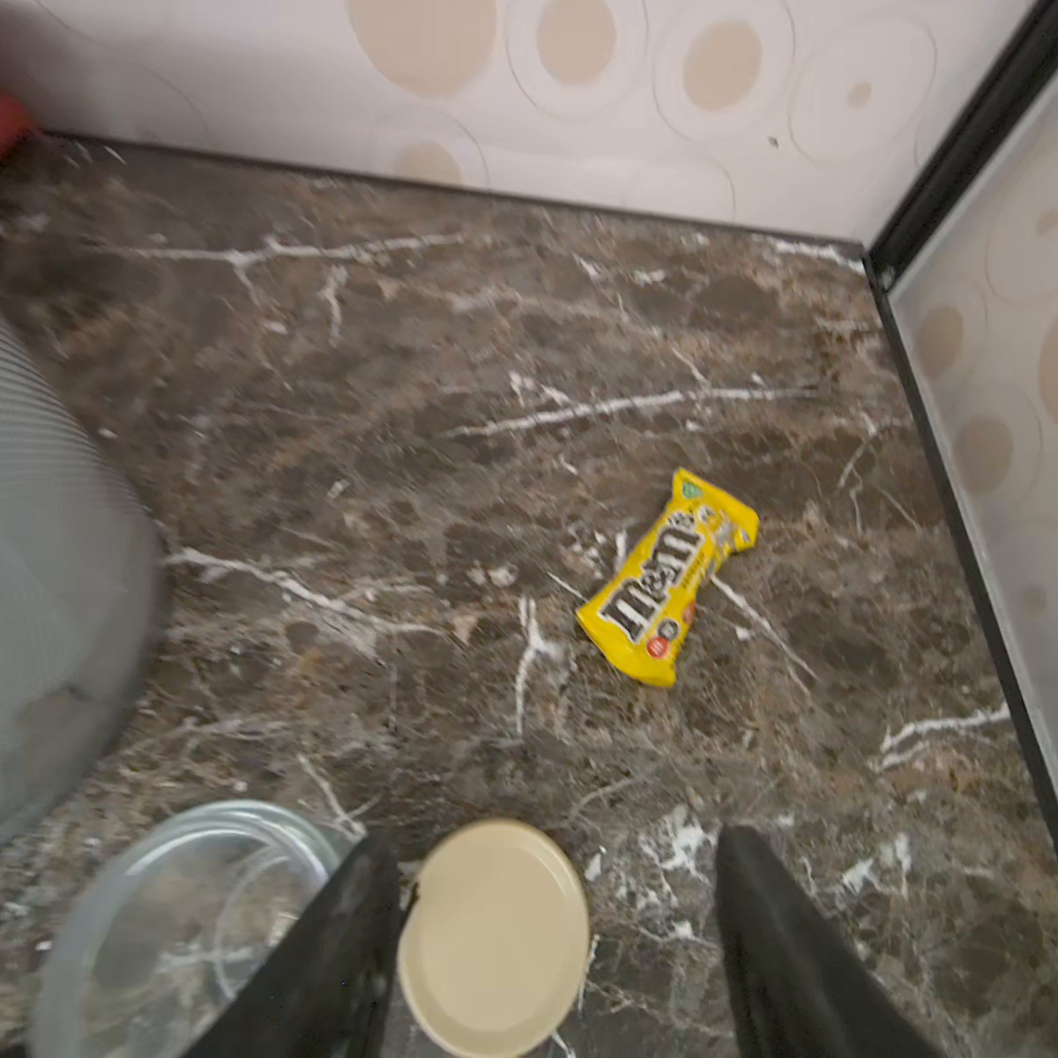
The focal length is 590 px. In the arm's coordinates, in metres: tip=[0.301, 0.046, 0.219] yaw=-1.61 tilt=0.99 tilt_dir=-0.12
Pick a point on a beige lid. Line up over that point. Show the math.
Beige lid: at (493, 953)
Where the gripper would land: (506, 882)
Offset right in the image ≈ -0.004 m
Offset up in the image ≈ -0.024 m
Image right, in the arm's axes = (cos(yaw), sin(yaw)) = (cos(-1.61), sin(-1.61)) = (-0.039, -0.999)
Image up, in the arm's axes = (-sin(yaw), cos(yaw)) = (0.999, -0.039)
Move = offset right × image right + offset up × image up = -0.004 × (-0.039, -0.999) + (-0.024) × (0.999, -0.039) = (-0.024, 0.005) m
Goal = tip + move = (0.301, 0.046) + (-0.024, 0.005) = (0.277, 0.051) m
Distance to move = √((-0.024)² + 0.005²) = 0.025 m
Lined up before the move (within 0.02 m)? 0.025 ≥ 0.02, so no
